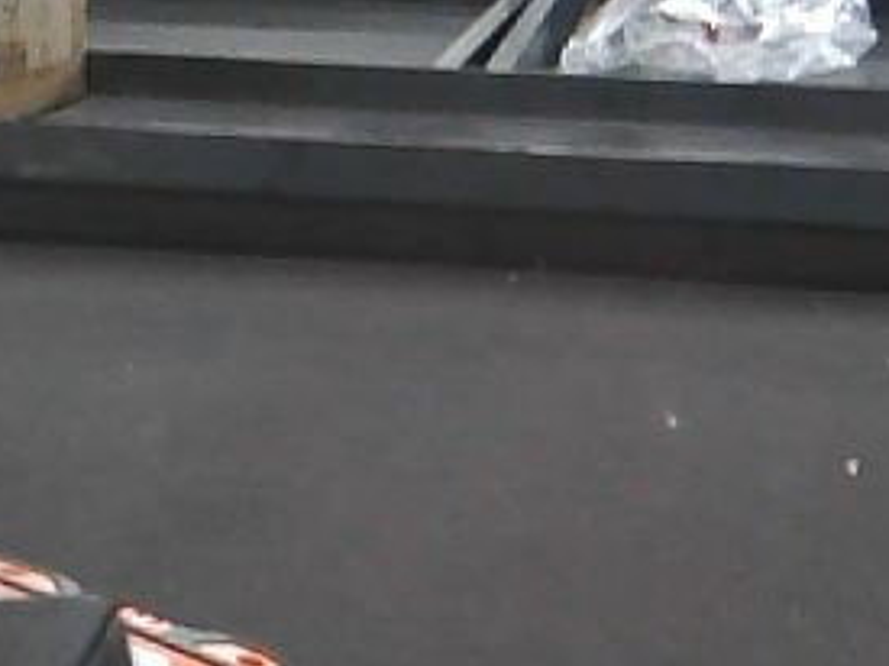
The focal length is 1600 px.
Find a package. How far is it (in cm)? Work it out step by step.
Position in the image: (703, 14)
Opposite edges: (606, 5), (867, 21)
Size in pixels = sqrt((867 - 606)^2 + (21 - 5)^2) = 261 px
Physical size ≈ 27.0 cm
Depth = focal length * physical size / size in pixels = 1600 * 27.0 / 261 = 165.5 cm
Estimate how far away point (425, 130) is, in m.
1.150
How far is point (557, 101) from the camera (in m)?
1.176
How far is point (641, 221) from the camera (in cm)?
94.4
